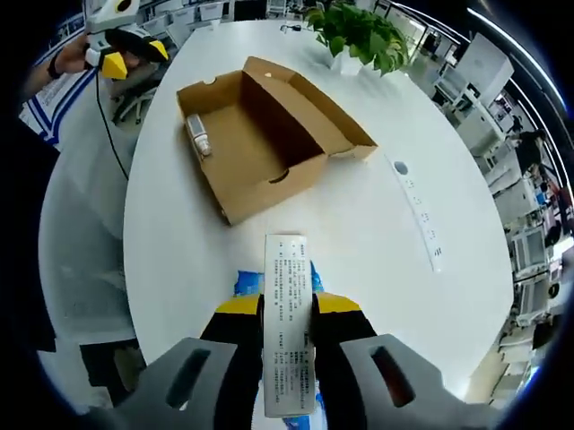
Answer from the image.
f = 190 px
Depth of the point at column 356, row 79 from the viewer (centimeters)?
53.3cm from the camera.
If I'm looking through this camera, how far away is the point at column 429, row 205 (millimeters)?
348mm from the camera.
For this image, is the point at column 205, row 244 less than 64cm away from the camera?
yes
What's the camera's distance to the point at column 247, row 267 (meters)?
About 0.262m.
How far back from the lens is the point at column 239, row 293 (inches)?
The point at column 239, row 293 sits about 8.2in away.
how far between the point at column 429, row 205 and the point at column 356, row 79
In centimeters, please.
About 51.0cm.
